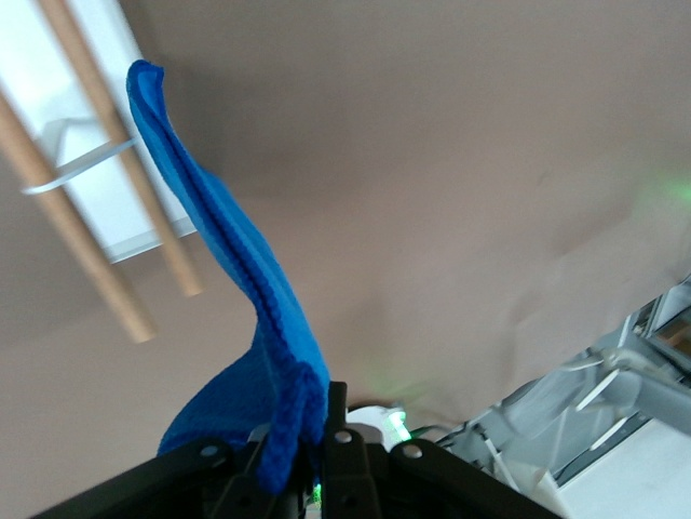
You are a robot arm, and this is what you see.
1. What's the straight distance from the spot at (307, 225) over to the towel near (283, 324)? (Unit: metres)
0.323 m
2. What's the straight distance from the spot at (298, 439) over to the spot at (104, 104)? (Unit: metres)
0.225 m
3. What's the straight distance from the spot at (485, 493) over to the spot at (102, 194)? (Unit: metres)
0.351 m
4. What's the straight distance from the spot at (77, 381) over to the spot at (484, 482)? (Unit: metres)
0.445 m
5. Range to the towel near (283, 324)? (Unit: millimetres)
136 mm
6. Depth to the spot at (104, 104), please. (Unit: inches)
9.4 in
